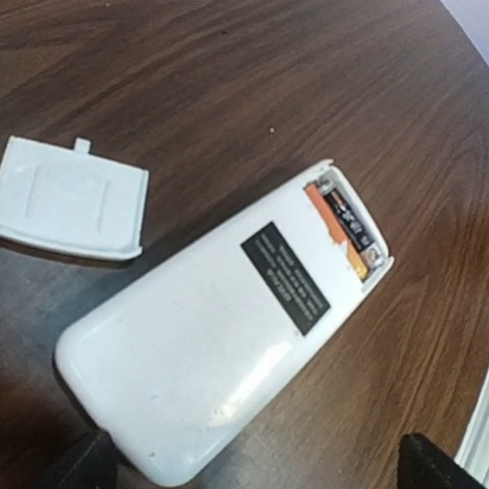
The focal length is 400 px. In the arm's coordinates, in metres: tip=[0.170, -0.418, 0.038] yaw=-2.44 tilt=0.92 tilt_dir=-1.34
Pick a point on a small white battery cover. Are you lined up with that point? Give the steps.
Small white battery cover: pixel (61, 199)
Going straight down, the gripper lands at: (232, 450)
Offset right in the picture ≈ -0.056 m
Offset up in the picture ≈ 0.071 m
Picture right, in the arm's axes = (cos(yaw), sin(yaw)) = (cos(-2.44), sin(-2.44)) = (-0.764, -0.645)
Picture up, in the arm's axes = (-sin(yaw), cos(yaw)) = (0.645, -0.764)
Move = offset right × picture right + offset up × picture up = -0.056 × (-0.764, -0.645) + 0.071 × (0.645, -0.764) = (0.089, -0.018) m
Target = tip + move = (0.170, -0.418) + (0.089, -0.018) = (0.259, -0.436) m
Length of the move = √(0.089² + (-0.018)²) = 0.091 m
Lined up (within 0.02 m)? 0.091 ≥ 0.02, so no
